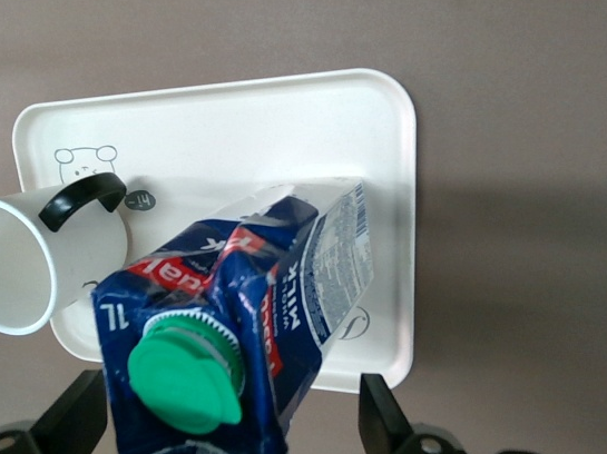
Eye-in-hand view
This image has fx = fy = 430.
quick one: wrist camera frame, up or down for the fingers to point at the tray at x=242, y=126
up
How far are the fingers' ends from the milk at x=231, y=327?
61 millimetres
Along the gripper's pointing direction, how far is the fingertip plane from the tray at x=242, y=126?
147 millimetres
